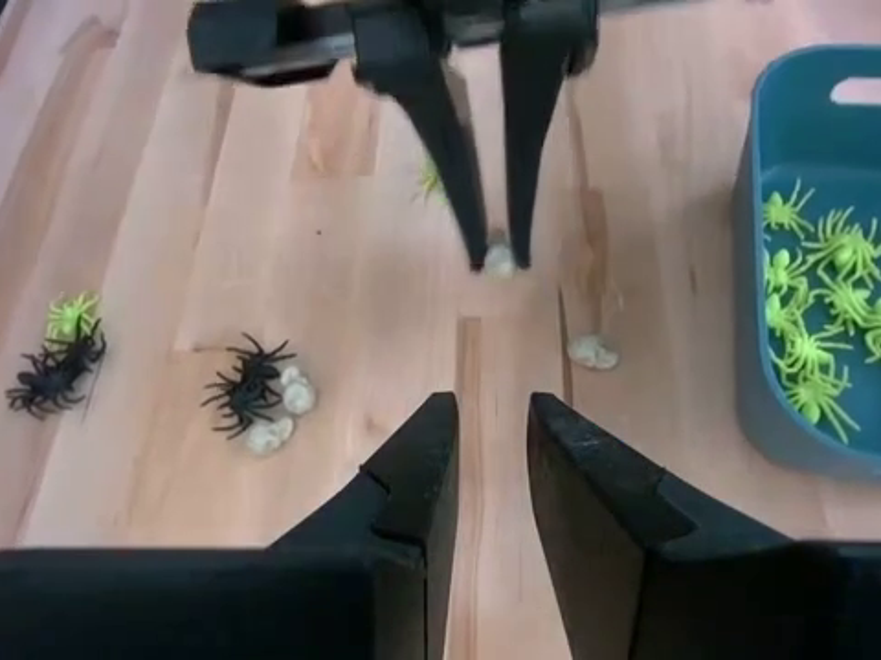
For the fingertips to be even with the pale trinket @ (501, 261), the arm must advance 13.1cm.
